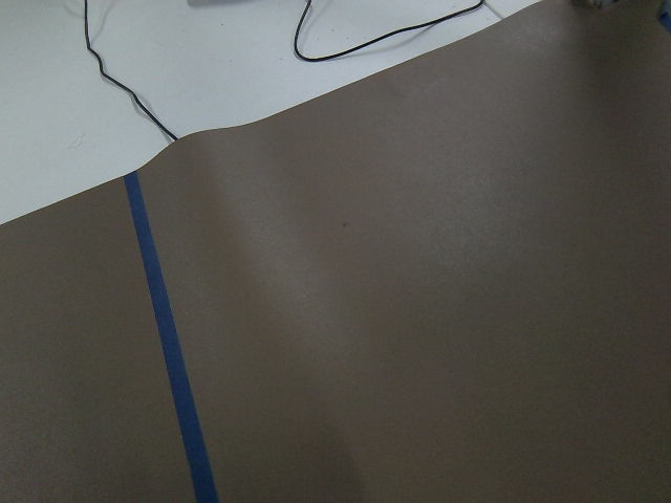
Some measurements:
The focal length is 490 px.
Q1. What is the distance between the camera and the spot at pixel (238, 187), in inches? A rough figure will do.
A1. 13 inches

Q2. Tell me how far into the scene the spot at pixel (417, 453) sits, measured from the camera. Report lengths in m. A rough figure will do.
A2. 0.23 meters

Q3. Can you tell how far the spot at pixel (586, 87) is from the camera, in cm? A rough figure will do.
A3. 33 centimeters

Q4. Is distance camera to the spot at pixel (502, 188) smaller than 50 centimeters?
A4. yes

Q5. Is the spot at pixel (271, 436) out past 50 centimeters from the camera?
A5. no

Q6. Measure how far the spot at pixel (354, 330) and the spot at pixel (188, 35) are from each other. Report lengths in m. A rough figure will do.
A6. 0.52 meters

